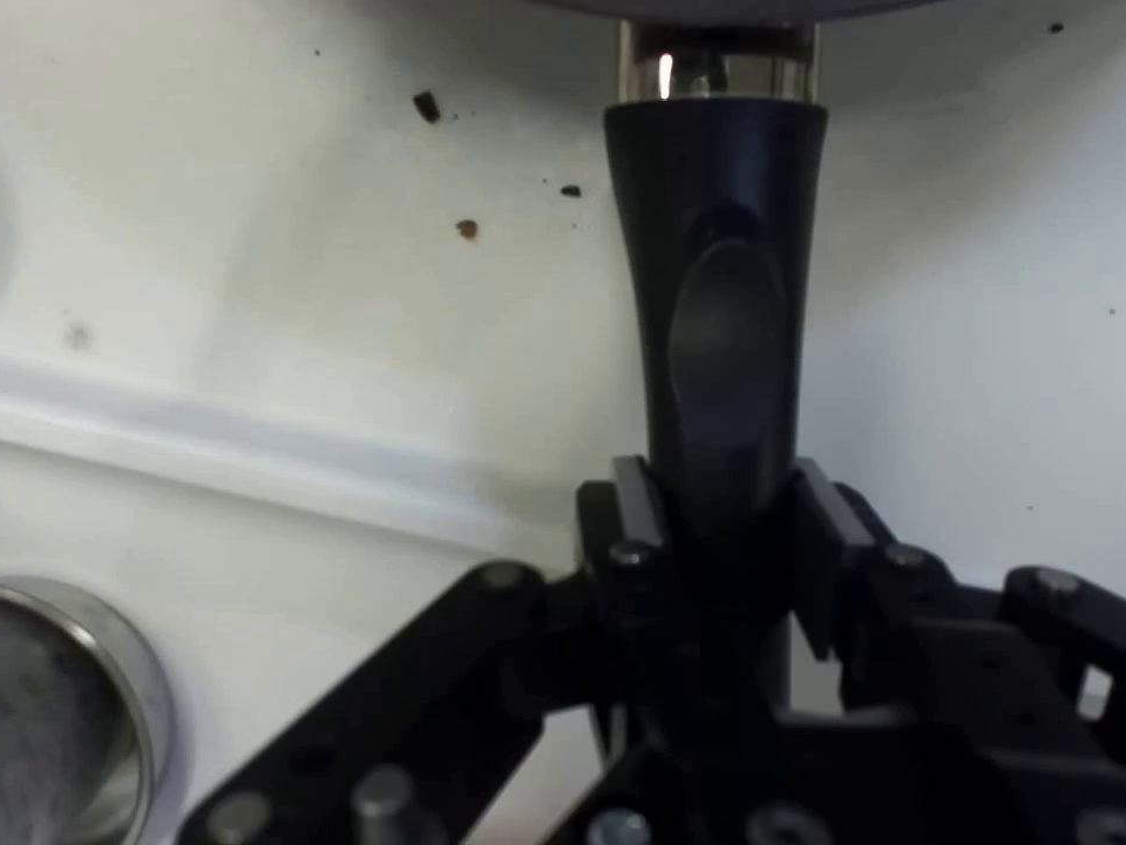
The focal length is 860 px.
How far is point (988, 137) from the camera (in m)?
0.209
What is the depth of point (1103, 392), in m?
0.215
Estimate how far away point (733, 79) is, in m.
0.146
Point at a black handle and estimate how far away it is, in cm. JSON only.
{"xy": [716, 160], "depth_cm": 14.4}
